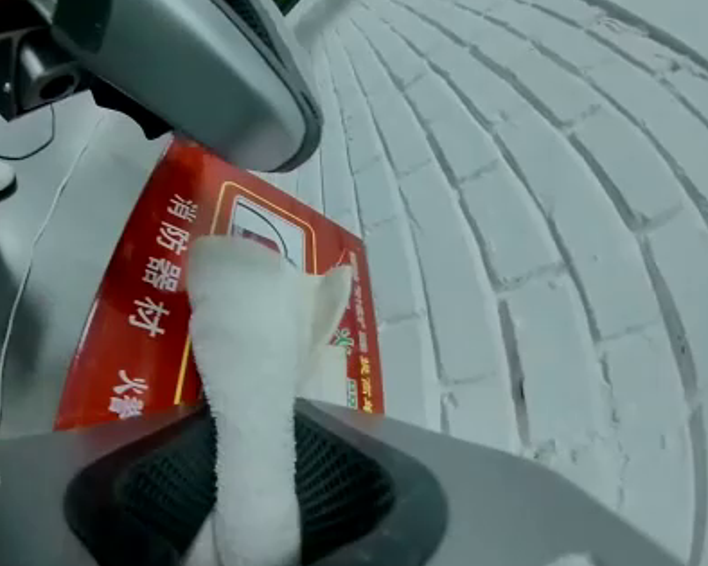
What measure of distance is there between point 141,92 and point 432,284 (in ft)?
0.896

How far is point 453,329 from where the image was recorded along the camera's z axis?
0.822ft

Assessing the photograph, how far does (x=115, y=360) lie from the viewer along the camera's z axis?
0.075 metres

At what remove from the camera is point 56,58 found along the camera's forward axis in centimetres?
4.1

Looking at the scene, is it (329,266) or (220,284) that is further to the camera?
(329,266)

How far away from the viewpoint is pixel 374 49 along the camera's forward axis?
524 millimetres

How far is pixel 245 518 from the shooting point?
0.071 metres

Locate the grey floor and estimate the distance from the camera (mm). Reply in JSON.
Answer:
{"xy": [54, 266], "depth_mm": 369}

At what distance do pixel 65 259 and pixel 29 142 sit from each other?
418 millimetres

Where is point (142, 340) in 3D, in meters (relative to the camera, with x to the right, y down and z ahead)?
(-0.084, 0.025, 0.087)

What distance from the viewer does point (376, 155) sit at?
40.1 cm

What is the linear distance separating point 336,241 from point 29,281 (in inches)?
26.57

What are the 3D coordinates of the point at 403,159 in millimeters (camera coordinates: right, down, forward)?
(74, -167, 364)

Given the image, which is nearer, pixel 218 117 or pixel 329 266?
pixel 218 117

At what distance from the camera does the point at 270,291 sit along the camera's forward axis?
0.330ft

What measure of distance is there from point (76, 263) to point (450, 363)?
751 mm

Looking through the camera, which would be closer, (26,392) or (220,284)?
(220,284)

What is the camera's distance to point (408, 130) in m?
0.374

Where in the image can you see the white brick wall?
(554, 178)
